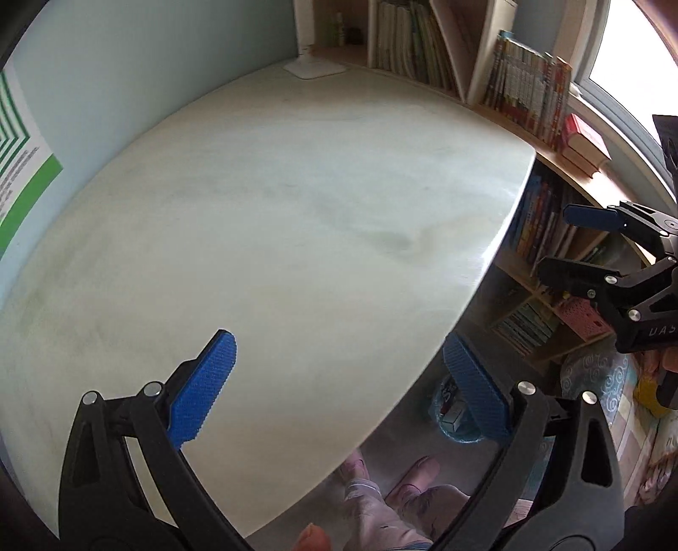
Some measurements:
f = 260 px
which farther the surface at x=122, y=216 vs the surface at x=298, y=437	The surface at x=122, y=216.
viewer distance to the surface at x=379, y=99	16.2 inches.
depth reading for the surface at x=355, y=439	6.7 inches.
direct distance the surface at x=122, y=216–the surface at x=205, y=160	6.2 inches.
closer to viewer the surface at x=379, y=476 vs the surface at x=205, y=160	The surface at x=205, y=160.
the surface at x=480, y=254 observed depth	9.8 inches.
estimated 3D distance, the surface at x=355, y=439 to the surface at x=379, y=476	32.0 inches.
